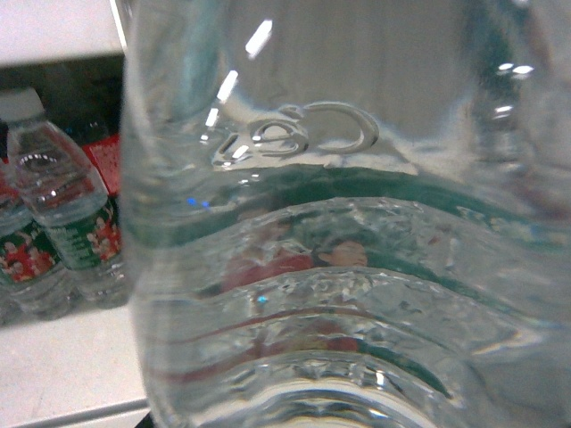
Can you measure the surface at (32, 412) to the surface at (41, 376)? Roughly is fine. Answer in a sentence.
The distance separating the surface at (32, 412) and the surface at (41, 376) is roughly 3 centimeters.

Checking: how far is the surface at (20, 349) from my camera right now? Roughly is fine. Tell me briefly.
The depth of the surface at (20, 349) is 35 centimeters.

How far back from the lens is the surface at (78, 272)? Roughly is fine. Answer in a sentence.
The distance from the camera to the surface at (78, 272) is 35 centimeters.

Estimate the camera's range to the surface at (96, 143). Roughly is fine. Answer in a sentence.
Measured from the camera, the surface at (96, 143) is 35 centimeters away.

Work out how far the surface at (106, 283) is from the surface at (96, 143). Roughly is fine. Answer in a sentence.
A string stretched from the surface at (106, 283) to the surface at (96, 143) would measure 14 centimeters.

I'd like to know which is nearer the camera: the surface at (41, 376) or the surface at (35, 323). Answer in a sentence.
From the camera's viewpoint, the closer of the surface at (41, 376) and the surface at (35, 323) is the surface at (41, 376).

